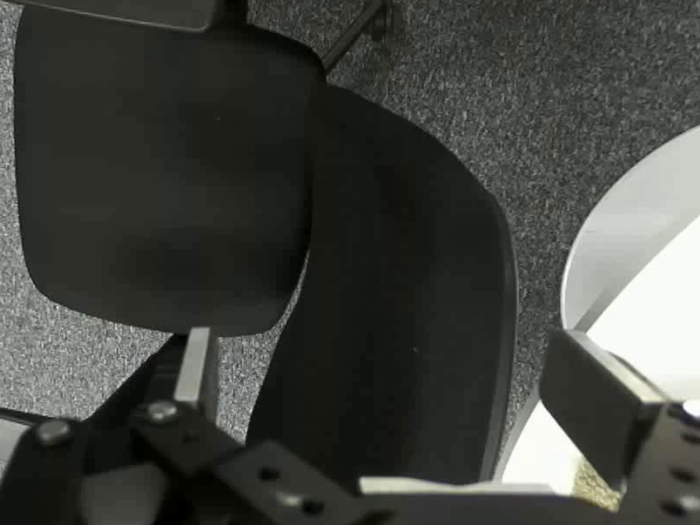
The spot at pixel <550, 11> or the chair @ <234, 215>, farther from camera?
the spot at pixel <550, 11>
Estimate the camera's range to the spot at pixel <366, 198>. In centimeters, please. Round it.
roughly 35 centimetres
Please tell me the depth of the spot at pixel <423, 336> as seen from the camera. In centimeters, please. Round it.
roughly 29 centimetres
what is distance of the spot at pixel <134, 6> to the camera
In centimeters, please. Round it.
roughly 46 centimetres
